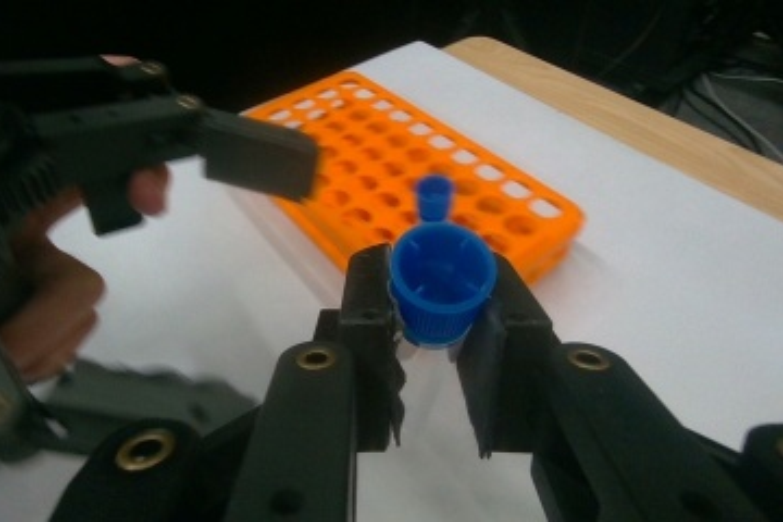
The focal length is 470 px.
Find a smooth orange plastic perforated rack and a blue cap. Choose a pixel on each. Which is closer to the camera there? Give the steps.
Smooth orange plastic perforated rack: pixel (386, 144), depth: about 33.0 cm
Blue cap: pixel (444, 266), depth: about 8.6 cm
Compare the depths: 8.6 < 33.0
Closer to the camera: blue cap
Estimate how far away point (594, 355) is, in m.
0.071
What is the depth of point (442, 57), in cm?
50.6
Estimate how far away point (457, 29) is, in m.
1.428
